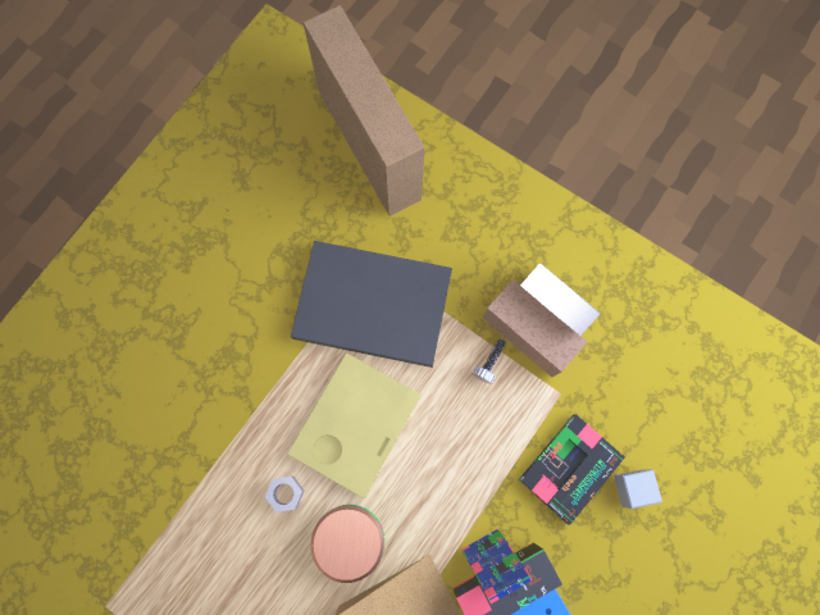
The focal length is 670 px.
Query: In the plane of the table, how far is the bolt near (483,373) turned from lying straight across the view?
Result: ~60°
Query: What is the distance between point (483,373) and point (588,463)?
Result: ~7 inches
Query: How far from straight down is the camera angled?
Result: ~13°
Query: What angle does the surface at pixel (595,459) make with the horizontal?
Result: ~0°
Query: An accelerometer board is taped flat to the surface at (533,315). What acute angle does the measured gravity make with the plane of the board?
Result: ~90°
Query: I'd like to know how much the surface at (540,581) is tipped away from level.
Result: ~0°
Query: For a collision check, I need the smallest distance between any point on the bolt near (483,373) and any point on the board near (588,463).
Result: ~4 inches
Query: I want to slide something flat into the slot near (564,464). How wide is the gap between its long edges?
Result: ~1 inch
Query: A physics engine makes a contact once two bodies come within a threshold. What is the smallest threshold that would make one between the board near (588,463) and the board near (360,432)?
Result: ~6 inches
